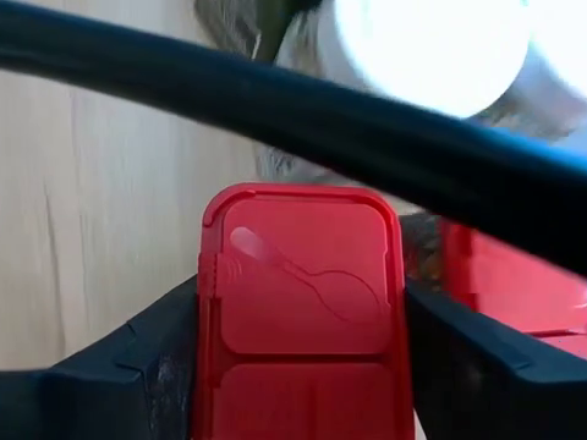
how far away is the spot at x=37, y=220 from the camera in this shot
Close to 198 millimetres.
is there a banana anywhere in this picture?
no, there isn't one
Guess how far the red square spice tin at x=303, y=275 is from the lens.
Looks like 85 millimetres.
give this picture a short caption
red-lidded container between dark gripper jaws
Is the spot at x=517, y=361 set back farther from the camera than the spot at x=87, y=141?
no
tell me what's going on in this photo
a red plastic lid with a raised spoon shape on it sits between the dark jaws of a gripper, seen from above. a blurry black bar cuts across the view, and behind it are some round white lids and more red plastic. the surface on the left looks like pale wood.
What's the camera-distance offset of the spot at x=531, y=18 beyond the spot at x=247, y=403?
About 22 millimetres further away.
